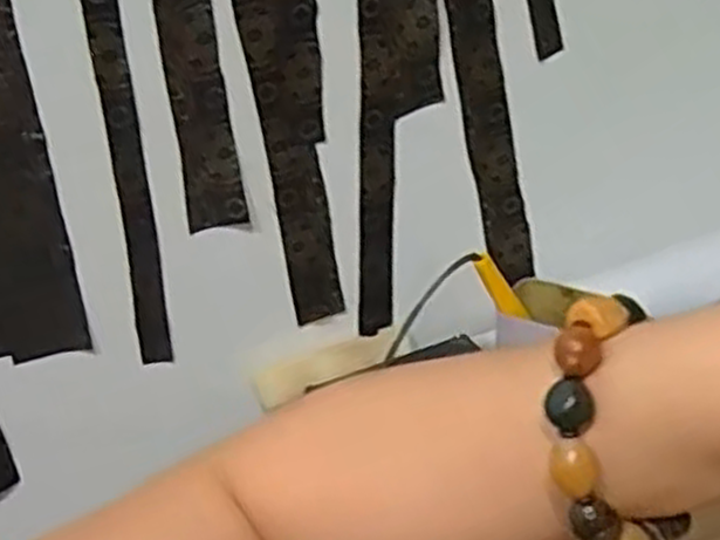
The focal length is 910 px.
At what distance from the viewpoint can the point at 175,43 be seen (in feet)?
2.143

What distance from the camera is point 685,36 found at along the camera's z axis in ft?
2.640

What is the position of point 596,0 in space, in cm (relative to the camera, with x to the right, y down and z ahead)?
(19.9, -22.8, 77.5)

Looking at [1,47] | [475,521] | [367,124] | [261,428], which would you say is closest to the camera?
[475,521]

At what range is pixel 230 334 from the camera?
0.835 meters

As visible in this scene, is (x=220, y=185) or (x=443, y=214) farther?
(x=443, y=214)

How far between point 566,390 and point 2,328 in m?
0.545

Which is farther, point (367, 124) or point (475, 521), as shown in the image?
point (367, 124)

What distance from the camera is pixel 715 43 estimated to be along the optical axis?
2.649 feet

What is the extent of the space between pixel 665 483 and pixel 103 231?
65.9 centimetres

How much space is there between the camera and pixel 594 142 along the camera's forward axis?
832mm

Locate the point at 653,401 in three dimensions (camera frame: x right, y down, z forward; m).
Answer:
(0.077, 0.034, 0.253)

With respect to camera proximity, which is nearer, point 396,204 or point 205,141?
point 205,141

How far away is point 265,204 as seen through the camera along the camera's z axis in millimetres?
739

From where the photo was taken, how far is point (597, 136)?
2.720ft

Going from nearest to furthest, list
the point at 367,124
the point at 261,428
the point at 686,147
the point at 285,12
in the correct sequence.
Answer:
the point at 261,428
the point at 285,12
the point at 367,124
the point at 686,147

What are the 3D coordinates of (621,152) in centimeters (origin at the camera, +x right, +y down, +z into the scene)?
(23.3, -10.6, 83.8)

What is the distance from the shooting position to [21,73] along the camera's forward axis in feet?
2.014

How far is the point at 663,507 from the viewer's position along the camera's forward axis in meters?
0.277

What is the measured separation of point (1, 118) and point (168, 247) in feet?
0.584

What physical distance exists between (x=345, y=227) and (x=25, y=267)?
0.883ft

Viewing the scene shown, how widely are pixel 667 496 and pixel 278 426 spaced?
13.9 centimetres

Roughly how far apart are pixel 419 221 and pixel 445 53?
0.509 feet
